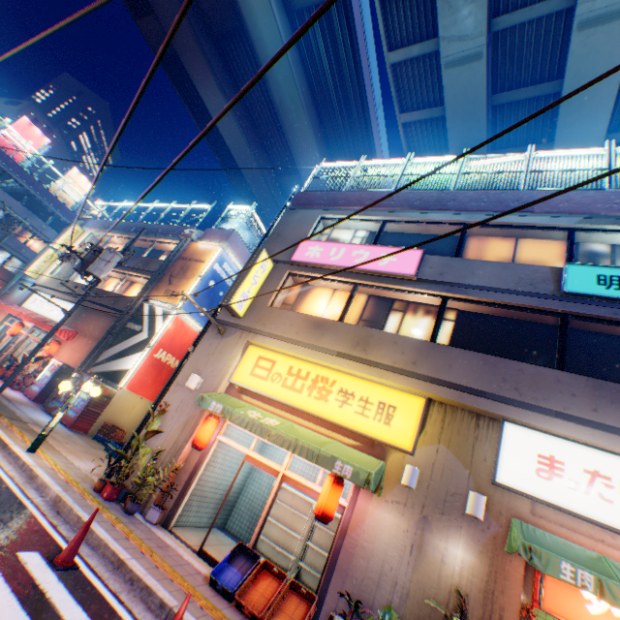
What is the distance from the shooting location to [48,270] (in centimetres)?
2411

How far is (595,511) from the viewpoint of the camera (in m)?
5.54

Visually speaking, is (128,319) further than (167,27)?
No

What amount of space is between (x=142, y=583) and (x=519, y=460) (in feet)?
24.3

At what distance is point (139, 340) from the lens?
15734mm

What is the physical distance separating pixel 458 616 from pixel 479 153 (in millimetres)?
22102

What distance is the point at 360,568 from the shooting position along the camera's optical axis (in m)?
6.26

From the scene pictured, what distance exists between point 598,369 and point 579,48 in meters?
15.7

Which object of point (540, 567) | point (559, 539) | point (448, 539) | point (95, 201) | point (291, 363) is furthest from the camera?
point (95, 201)

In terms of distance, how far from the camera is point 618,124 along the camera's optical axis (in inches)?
660

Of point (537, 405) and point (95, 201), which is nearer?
point (537, 405)

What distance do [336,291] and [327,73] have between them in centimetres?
1942

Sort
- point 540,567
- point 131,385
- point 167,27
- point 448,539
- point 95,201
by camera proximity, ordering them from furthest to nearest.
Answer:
point 95,201, point 167,27, point 131,385, point 448,539, point 540,567

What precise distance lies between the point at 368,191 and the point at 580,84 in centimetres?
1234

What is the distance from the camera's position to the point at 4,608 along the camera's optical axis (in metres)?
3.83

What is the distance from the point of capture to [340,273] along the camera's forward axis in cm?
1055

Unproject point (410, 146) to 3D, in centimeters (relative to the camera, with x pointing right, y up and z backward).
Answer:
(734, 1195, -2270)

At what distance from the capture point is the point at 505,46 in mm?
16047

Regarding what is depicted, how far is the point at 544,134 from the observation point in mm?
18469

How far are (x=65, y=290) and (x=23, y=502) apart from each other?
1957 centimetres

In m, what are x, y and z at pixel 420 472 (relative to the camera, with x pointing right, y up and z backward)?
(2.45, -3.58, -6.85)

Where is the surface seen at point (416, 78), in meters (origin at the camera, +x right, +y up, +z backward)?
(6.50, 14.16, -19.00)

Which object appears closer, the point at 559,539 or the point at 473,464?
the point at 559,539
